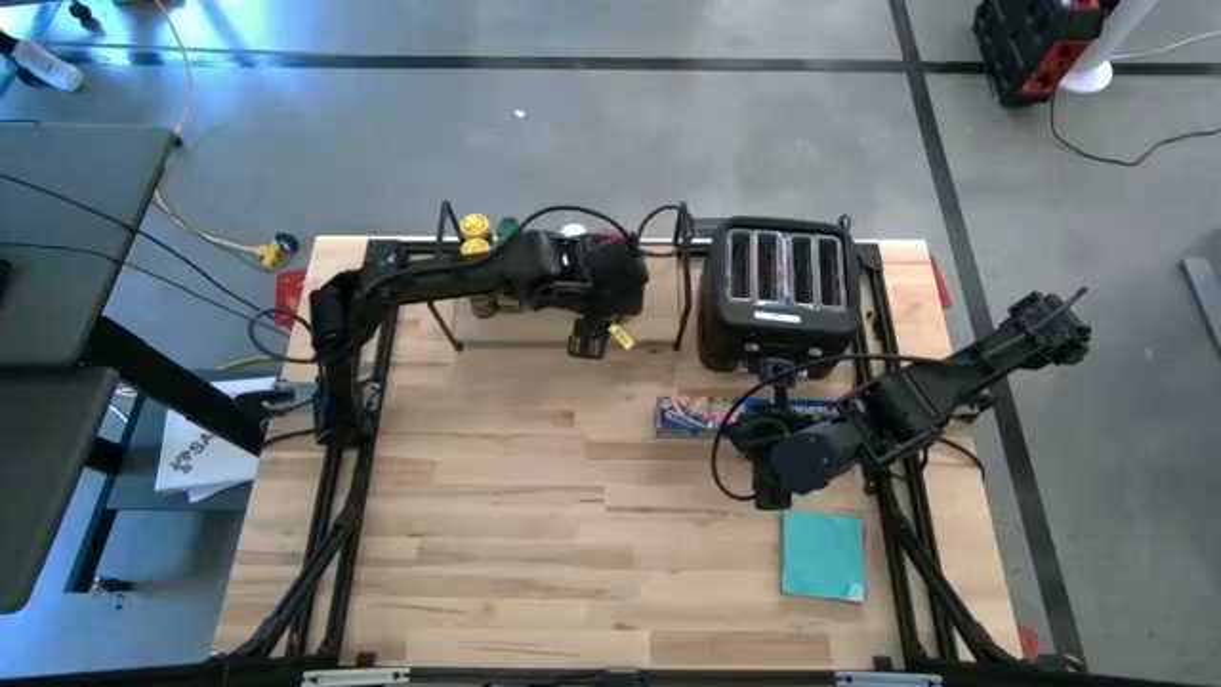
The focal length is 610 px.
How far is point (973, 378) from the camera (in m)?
0.615
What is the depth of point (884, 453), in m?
0.611
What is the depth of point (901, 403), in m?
0.600
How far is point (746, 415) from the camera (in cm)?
68.5
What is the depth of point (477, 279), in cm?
69.5
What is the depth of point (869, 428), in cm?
61.1
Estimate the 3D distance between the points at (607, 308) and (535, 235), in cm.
16.4
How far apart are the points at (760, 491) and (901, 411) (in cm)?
19.3
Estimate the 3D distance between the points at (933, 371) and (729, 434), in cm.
25.8
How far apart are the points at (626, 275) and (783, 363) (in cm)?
21.8
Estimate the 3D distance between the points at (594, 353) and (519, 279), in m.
0.211
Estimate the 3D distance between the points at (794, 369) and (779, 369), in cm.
3.3
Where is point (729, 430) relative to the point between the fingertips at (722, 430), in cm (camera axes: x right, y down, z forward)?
0.8, -0.2, -1.3
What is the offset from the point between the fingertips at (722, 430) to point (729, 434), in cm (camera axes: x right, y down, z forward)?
0.6, 0.2, -2.2
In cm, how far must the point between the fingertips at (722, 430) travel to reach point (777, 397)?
9.8
